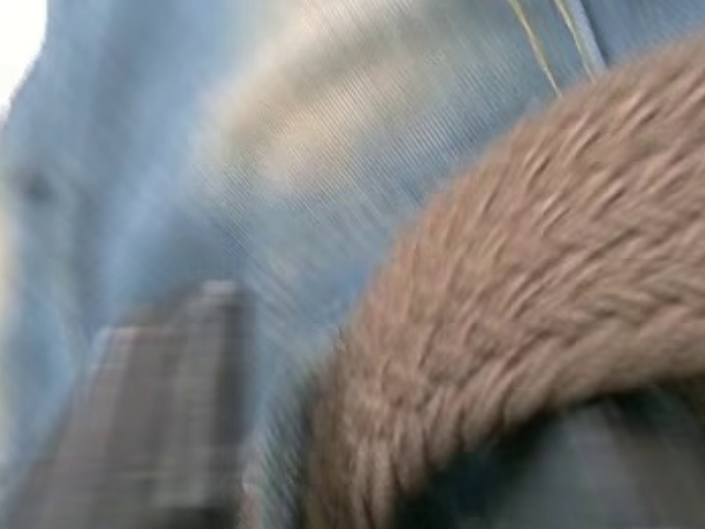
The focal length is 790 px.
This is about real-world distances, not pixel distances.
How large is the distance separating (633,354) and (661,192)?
0.043 ft

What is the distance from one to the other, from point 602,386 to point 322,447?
3.2 cm

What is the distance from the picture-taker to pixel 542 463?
66mm

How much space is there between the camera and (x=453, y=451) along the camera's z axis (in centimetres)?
6.9

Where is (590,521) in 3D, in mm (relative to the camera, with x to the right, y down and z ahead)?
(18, 20, 61)

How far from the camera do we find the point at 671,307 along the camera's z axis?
0.200 feet

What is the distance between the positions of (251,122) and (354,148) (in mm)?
39

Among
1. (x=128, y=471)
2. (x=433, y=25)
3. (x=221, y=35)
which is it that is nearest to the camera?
(x=128, y=471)

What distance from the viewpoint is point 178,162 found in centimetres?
21.9

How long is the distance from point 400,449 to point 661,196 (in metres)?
0.031

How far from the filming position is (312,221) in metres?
0.175

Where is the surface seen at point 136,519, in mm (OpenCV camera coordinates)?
(-16, 19, 57)

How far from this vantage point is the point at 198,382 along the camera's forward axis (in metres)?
0.067

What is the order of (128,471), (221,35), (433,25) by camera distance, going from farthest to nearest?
(221,35) > (433,25) > (128,471)

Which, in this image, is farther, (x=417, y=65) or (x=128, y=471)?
(x=417, y=65)

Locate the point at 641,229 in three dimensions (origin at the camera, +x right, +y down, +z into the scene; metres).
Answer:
(0.023, -0.003, 0.063)

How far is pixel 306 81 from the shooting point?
18.4 centimetres

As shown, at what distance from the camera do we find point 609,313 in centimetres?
6.2

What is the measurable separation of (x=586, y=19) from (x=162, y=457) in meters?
0.100

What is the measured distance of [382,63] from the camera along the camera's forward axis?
0.548 feet

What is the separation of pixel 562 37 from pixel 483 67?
0.018m

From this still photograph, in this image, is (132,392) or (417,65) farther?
(417,65)
